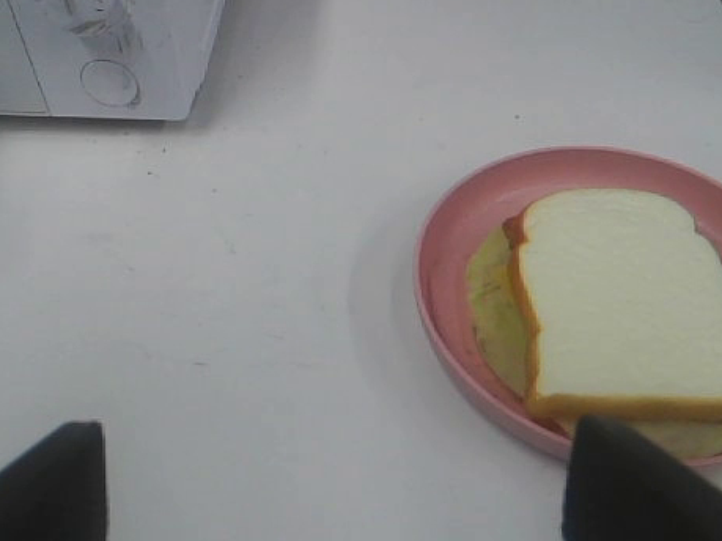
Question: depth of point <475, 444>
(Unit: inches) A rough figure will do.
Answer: 15 inches.

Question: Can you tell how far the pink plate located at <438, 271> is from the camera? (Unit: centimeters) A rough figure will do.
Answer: 44 centimeters.

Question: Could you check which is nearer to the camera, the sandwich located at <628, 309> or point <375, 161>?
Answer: The sandwich located at <628, 309>.

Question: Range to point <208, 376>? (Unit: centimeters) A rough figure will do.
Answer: 40 centimeters.

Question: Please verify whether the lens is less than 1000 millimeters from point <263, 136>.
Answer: Yes.

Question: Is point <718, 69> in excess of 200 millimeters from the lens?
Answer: Yes.

